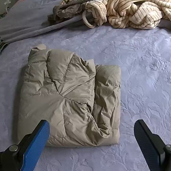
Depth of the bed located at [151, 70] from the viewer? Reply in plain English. That's 15.9 in.
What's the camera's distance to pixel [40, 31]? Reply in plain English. That's 25.4 in.
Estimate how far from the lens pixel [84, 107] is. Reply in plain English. Somewhere near 10.8 in.
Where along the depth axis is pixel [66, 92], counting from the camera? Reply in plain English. About 12.2 in from the camera.
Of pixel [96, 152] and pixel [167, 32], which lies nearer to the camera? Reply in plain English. Pixel [96, 152], it seems.
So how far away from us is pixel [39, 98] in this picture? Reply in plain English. Roughly 12.3 in from the viewpoint.
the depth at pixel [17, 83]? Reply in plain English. The camera is 19.2 in from pixel [17, 83].
